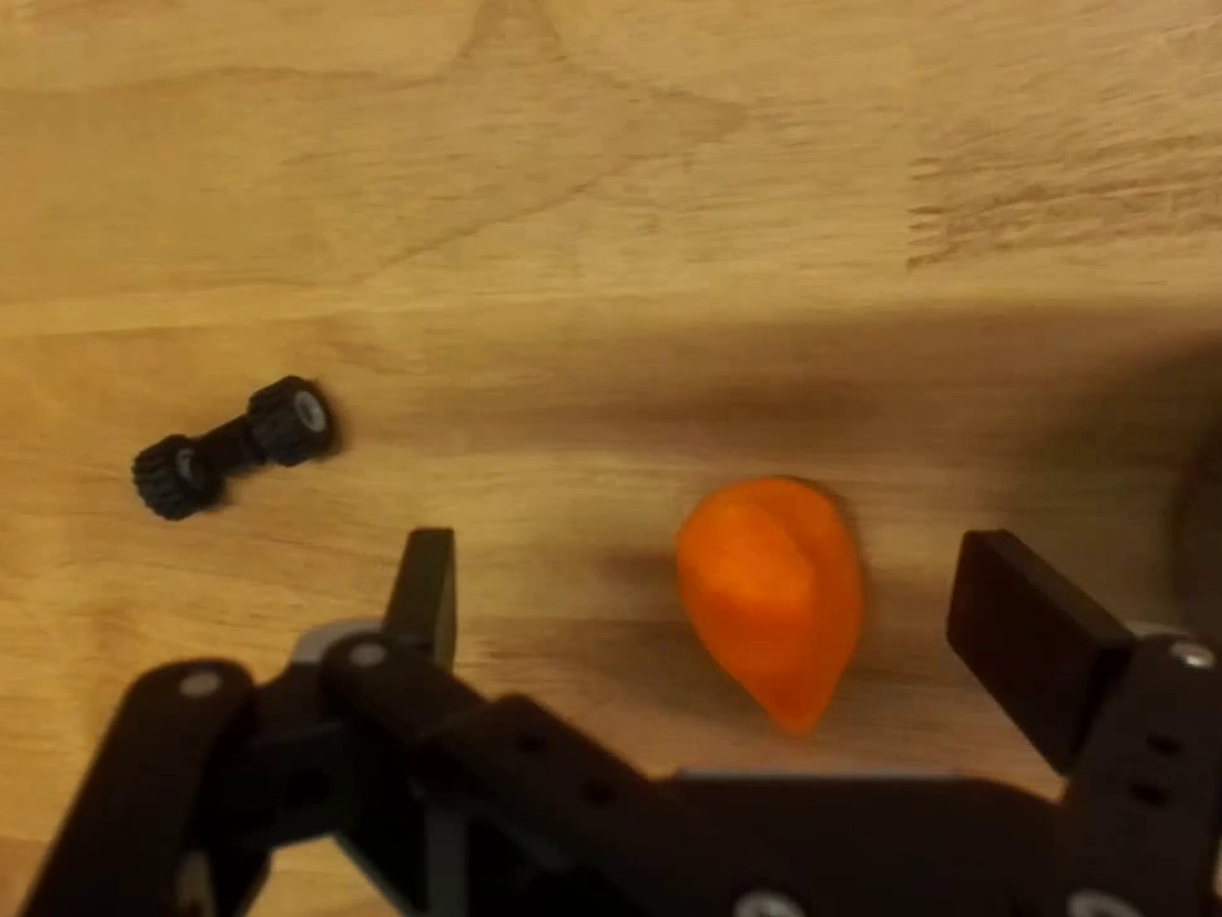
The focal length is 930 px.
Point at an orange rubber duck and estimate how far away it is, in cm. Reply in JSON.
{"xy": [775, 585], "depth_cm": 18.0}
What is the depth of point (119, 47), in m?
0.245
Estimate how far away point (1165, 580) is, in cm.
18.9
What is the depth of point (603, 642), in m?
0.227
